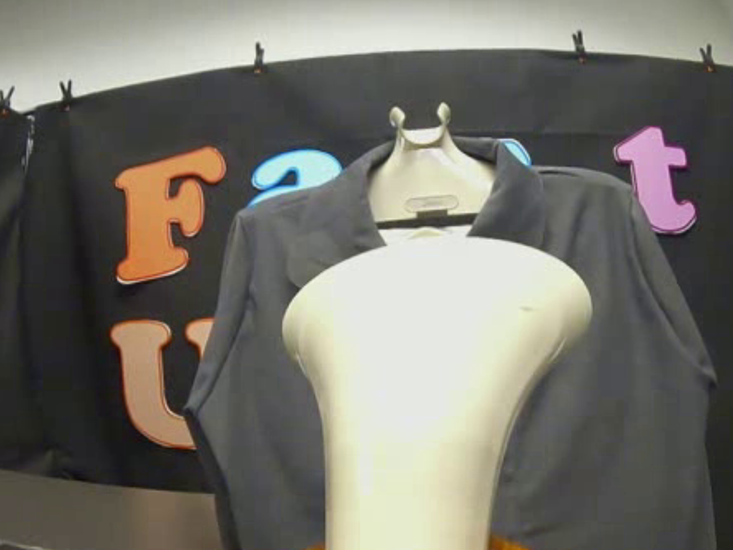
Input: Ranking the point at x=732, y=202 and the steamer at x=411, y=494 by distance from the camera, which comes out farther?
[a] the steamer at x=411, y=494
[b] the point at x=732, y=202
Output: b
Input: How much further from the camera does the point at x=184, y=314 appear to be than the point at x=192, y=544?
[a] 72.6 centimetres
[b] 38.5 centimetres
[c] 20.4 centimetres
[d] 10.9 centimetres
Output: a
Input: What's the distance to the shirt at x=618, y=397 from the camera position?
[a] 186.6 centimetres
[b] 41.2 centimetres
[c] 68.1 centimetres
[d] 112.7 centimetres
Output: b
Input: How far is it from the shirt at x=618, y=397 over to the steamer at x=411, y=494?
[a] 74.3 centimetres
[b] 37.2 centimetres
Output: b
Input: How far is the point at x=727, y=286 from where the picture was taken?
[a] 586.7 centimetres
[b] 328.4 centimetres
[c] 183.8 centimetres
[d] 102.9 centimetres
Output: d
Input: What distance separates the point at x=40, y=519 from the camera?
[a] 29.8 centimetres
[b] 51.1 centimetres
Output: b
Input: Of the point at x=274, y=428 and the point at x=18, y=357, which sits deeper in the scene?
[a] the point at x=274, y=428
[b] the point at x=18, y=357
Output: b
Input: Estimate the true distance between the point at x=732, y=202 and the point at x=727, y=286.
[a] 47.3 centimetres
[b] 24.8 centimetres
Output: b
